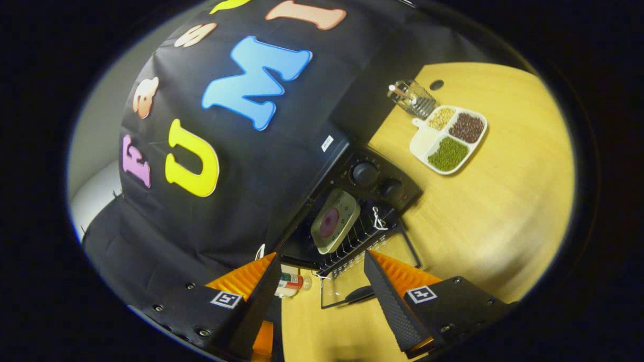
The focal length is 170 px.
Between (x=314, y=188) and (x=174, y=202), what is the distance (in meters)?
0.89

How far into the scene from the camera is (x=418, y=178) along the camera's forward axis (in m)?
0.32

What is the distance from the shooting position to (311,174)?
12.26 inches

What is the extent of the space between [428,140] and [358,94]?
0.31 metres

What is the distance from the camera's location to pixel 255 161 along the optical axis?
1.988ft

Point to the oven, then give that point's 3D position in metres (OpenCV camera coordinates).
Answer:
(367, 175), at (0.067, -0.009, 0.242)

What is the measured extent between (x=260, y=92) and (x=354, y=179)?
0.47m

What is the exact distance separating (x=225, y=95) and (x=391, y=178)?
597 mm

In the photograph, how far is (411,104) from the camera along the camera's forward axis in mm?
351

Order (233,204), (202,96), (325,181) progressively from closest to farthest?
(325,181), (202,96), (233,204)

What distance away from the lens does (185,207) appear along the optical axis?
66.9cm

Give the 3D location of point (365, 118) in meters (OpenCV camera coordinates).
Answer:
(0.151, -0.243, 0.538)

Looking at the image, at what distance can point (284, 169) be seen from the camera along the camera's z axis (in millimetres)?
632

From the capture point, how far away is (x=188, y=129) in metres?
0.50

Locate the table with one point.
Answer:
(497, 212)

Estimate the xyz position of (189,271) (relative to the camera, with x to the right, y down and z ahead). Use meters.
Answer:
(-0.900, 0.695, 0.726)

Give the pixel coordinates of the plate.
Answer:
[334,222]

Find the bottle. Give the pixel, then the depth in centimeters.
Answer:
[290, 283], 41.2 centimeters

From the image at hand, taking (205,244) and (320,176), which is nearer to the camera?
(320,176)

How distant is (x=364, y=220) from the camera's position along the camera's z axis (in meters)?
0.31

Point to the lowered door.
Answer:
[350,278]

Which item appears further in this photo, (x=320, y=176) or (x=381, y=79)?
(x=381, y=79)

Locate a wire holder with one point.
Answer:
(412, 97)
